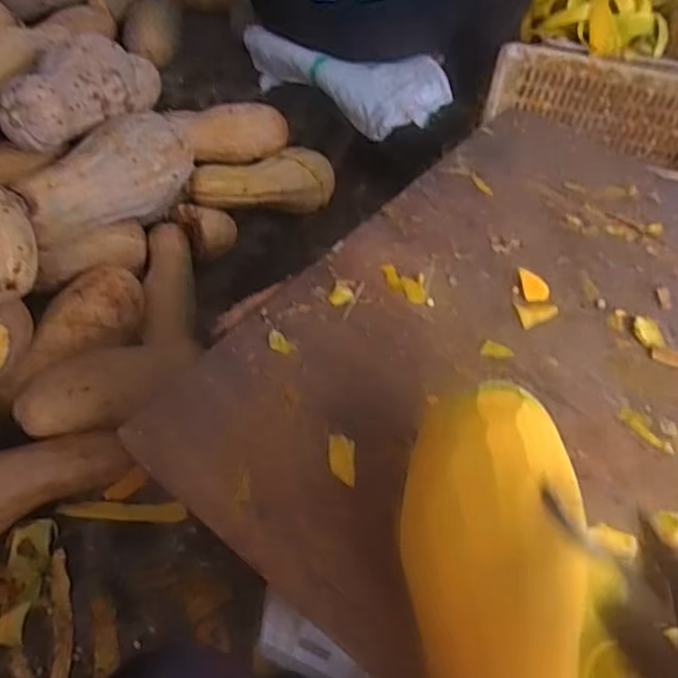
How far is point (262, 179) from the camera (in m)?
1.144
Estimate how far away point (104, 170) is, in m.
0.952
